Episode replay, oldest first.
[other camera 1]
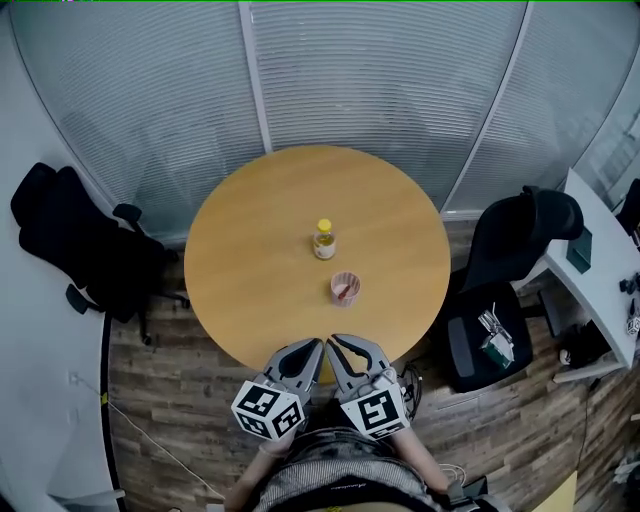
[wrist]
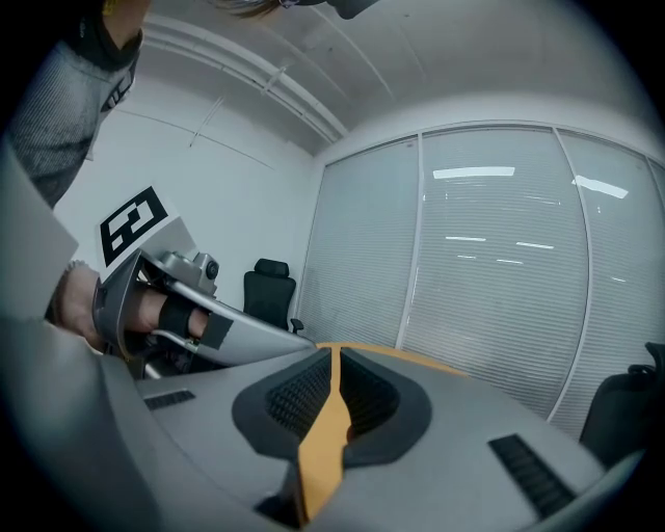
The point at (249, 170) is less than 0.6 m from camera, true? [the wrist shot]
no
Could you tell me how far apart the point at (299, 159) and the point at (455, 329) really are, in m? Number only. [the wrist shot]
2.28
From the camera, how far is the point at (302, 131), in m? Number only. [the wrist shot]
1.69
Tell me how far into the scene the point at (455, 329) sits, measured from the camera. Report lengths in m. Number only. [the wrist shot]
0.73
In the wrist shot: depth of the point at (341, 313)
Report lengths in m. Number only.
1.28
